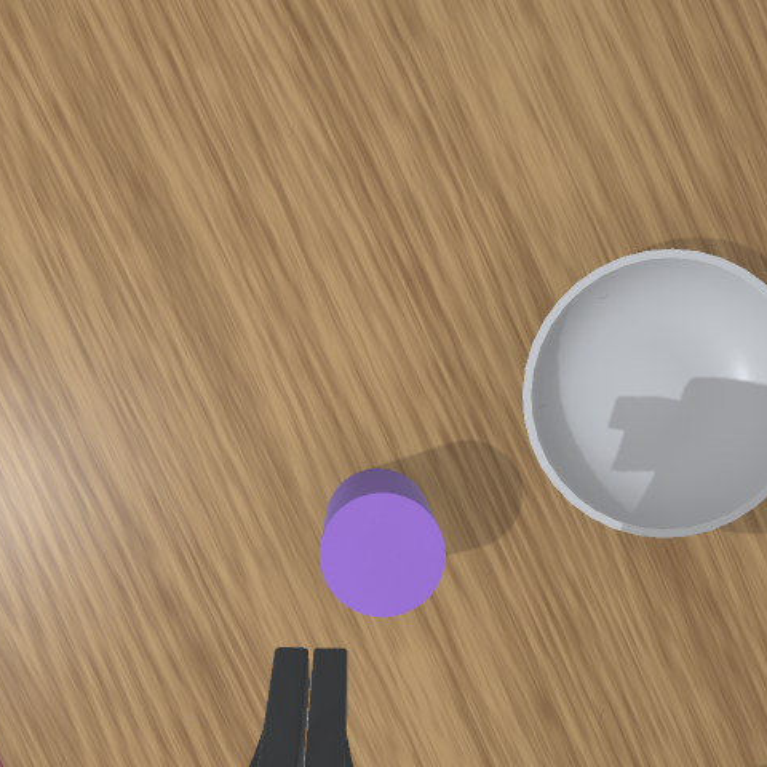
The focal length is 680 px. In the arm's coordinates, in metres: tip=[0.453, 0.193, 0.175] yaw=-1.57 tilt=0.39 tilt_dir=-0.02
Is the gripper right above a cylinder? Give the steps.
Cylinder: pixel (381, 544)
Going straight down, the gripper lands at: (330, 531)
Error right in the picture ≈ 0.016 m
Error up in the picture ≈ -0.005 m
Picture right, in the arm's axes = (cos(yaw), sin(yaw)) = (cos(-1.57), sin(-1.57)) = (0.001, -1.000)
Picture up, in the arm's axes = (-sin(yaw), cos(yaw)) = (1.000, 0.001)
Move = error right × picture right + error up × picture up = 0.016 × (0.001, -1.000) + (-0.005) × (1.000, 0.001) = (-0.005, -0.016) m
Goal = tip + move = (0.453, 0.193) + (-0.005, -0.016) = (0.448, 0.177) m
Length of the move = √((-0.005)² + (-0.016)²) = 0.017 m
Lined up (within 0.02 m)? 0.017 < 0.02, so yes
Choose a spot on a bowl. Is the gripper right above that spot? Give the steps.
Bowl: pixel (668, 393)
Going straight down, the gripper lands at: (330, 531)
Error right in the picture ≈ 0.125 m
Error up in the picture ≈ 0.041 m
Picture right, in the arm's axes = (cos(yaw), sin(yaw)) = (cos(-1.57), sin(-1.57)) = (0.001, -1.000)
Picture up, in the arm's axes = (-sin(yaw), cos(yaw)) = (1.000, 0.001)
Move = error right × picture right + error up × picture up = 0.125 × (0.001, -1.000) + 0.041 × (1.000, 0.001) = (0.041, -0.125) m
Goal = tip + move = (0.453, 0.193) + (0.041, -0.125) = (0.494, 0.068) m
Length of the move = √(0.041² + (-0.125)²) = 0.132 m
Lined up (within 0.02 m)? 0.132 ≥ 0.02, so no
